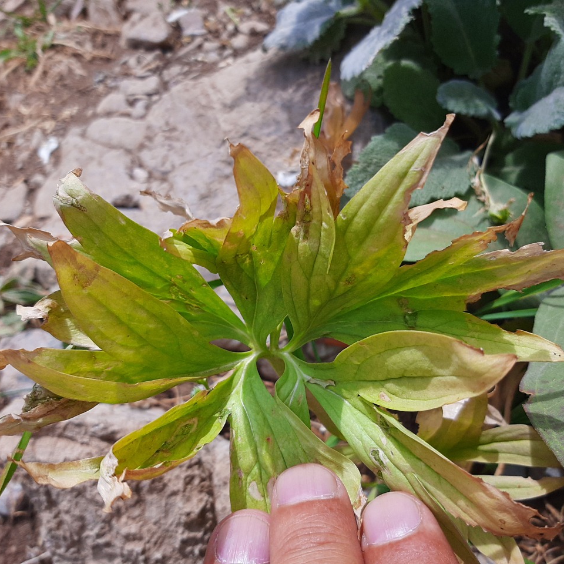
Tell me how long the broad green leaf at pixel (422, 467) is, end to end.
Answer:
59 mm.
